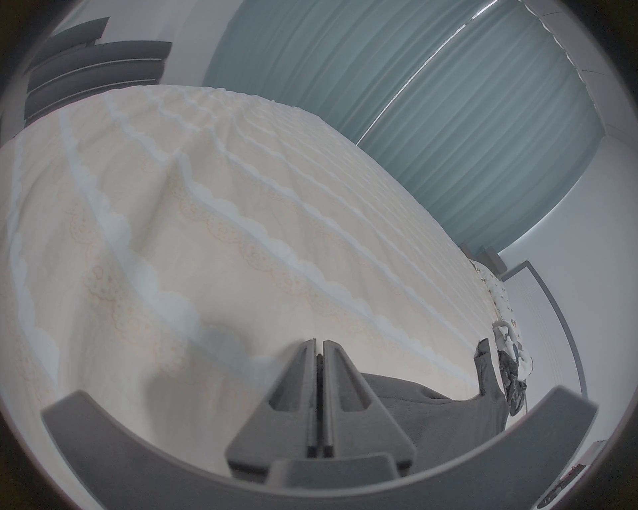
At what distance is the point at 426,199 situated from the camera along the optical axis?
48.94 inches

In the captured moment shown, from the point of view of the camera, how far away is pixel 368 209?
30.2cm

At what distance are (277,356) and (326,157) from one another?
392 mm

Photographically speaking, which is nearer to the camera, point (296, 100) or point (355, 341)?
point (355, 341)

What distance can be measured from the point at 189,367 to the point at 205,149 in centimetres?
19.5

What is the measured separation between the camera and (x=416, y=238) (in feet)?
1.31

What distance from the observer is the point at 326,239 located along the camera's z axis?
0.18 m

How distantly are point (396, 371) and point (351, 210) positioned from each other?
21.6 centimetres

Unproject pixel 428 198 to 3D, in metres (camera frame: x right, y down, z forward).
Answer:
(0.898, -0.465, 1.230)

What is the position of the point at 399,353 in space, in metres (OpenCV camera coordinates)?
(0.077, 0.094, 0.142)

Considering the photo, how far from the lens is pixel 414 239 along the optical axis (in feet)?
1.23

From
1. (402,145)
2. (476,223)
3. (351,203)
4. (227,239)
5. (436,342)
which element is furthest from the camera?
(476,223)

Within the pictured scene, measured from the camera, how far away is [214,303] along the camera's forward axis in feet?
0.28

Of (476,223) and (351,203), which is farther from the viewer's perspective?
(476,223)

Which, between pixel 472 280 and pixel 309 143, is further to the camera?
pixel 472 280

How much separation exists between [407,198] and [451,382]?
742 millimetres

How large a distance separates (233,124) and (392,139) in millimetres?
1251

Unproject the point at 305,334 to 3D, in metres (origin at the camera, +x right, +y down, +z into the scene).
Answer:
(-0.009, 0.052, 0.107)

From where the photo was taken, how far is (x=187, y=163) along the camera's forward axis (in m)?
0.12

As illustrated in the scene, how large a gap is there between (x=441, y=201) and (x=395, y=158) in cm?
52.8

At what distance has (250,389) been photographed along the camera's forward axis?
2.79 inches

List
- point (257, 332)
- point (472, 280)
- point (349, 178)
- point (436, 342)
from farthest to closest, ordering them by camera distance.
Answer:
point (472, 280), point (349, 178), point (436, 342), point (257, 332)

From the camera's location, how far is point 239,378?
0.07 m
